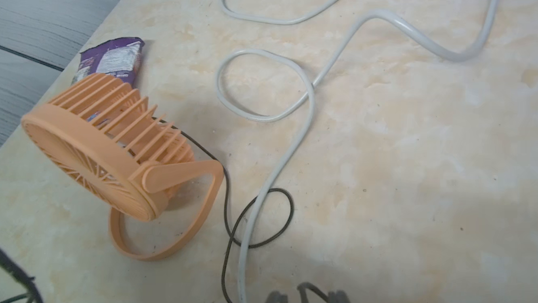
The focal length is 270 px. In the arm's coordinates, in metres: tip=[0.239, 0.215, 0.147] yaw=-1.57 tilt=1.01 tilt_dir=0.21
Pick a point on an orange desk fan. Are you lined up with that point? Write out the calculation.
Orange desk fan: at (96, 130)
Going straight down, the gripper lands at: (363, 297)
Offset right in the image ≈ -0.162 m
Offset up in the image ≈ 0.094 m
Image right, in the arm's axes = (cos(yaw), sin(yaw)) = (cos(-1.57), sin(-1.57)) = (0.001, -1.000)
Image up, in the arm's axes = (-sin(yaw), cos(yaw)) = (1.000, 0.001)
Move = offset right × image right + offset up × image up = -0.162 × (0.001, -1.000) + 0.094 × (1.000, 0.001) = (0.094, 0.162) m
Goal = tip + move = (0.239, 0.215) + (0.094, 0.162) = (0.333, 0.377) m
Distance to move = √(0.094² + 0.162²) = 0.187 m
Lined up (within 0.02 m)? 0.187 ≥ 0.02, so no
